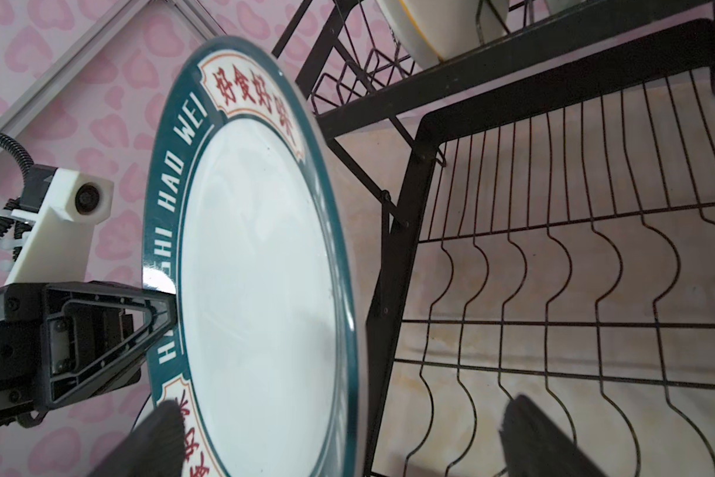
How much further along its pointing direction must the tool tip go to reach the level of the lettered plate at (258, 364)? I'd say 6 centimeters.
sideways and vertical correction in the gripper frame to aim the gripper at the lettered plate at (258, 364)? Move the gripper 3 centimeters left and 5 centimeters down.
